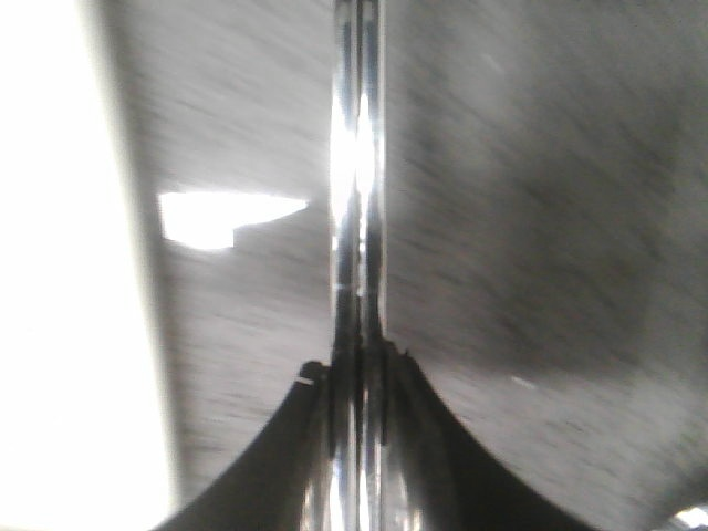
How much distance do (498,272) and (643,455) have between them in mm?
70

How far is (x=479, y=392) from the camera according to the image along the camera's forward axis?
0.155m

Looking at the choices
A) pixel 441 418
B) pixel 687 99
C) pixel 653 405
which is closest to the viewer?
pixel 441 418

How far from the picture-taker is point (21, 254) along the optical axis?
150 millimetres

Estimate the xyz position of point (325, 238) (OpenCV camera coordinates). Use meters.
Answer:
(-0.007, -0.004, 0.145)

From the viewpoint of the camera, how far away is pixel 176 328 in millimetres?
155

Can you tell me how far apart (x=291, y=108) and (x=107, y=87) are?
0.045m

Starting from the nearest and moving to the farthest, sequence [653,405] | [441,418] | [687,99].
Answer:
[441,418], [687,99], [653,405]

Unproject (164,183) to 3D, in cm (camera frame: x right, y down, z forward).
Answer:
(-4.8, -1.8, 14.2)

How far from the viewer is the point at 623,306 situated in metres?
0.144

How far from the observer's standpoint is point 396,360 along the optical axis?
113 mm

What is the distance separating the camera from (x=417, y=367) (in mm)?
109

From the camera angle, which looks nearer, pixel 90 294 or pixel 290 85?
pixel 290 85

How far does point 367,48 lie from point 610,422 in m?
0.121

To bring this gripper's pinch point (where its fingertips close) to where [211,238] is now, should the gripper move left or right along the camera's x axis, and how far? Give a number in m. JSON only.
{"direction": "left", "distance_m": 0.040}

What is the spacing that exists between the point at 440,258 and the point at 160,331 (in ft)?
0.267

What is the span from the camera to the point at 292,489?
70 mm

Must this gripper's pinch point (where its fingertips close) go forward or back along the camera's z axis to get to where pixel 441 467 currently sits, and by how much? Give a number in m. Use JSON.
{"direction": "back", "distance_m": 0.042}

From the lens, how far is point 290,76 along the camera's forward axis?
0.132m

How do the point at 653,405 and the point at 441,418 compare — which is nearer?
the point at 441,418

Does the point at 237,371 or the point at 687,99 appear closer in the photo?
the point at 687,99

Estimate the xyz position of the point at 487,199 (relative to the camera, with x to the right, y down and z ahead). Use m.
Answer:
(0.035, -0.013, 0.138)

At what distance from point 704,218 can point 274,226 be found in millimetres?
108

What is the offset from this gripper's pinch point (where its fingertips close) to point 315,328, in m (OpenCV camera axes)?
(-0.013, -0.011, 0.036)

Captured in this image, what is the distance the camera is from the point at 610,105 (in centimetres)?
12.9

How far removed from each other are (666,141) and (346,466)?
0.348 feet

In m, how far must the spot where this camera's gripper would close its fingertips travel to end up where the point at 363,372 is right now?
0.006
